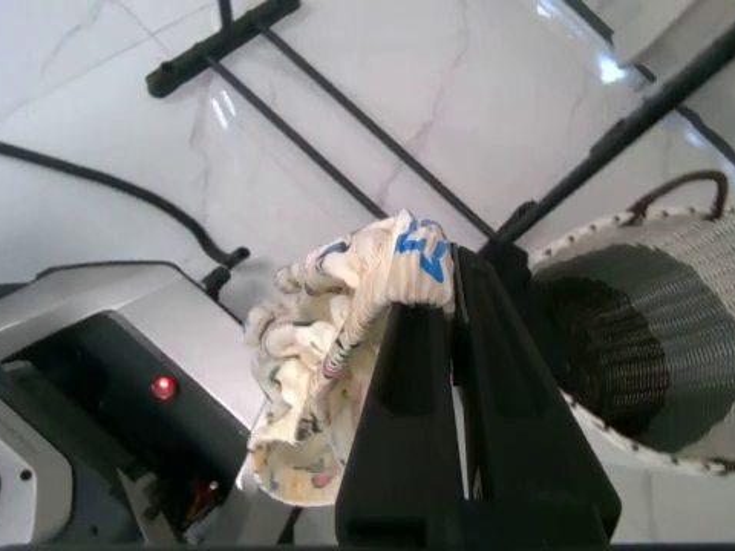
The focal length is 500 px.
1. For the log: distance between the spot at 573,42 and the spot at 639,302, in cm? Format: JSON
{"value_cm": 77.8}
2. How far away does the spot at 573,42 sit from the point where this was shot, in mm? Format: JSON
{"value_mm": 1266}
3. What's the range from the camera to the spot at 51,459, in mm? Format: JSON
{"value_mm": 372}
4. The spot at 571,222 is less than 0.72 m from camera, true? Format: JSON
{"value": false}
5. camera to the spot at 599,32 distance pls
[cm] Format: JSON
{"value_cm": 127.1}
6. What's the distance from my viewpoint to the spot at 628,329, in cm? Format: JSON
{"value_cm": 91.3}
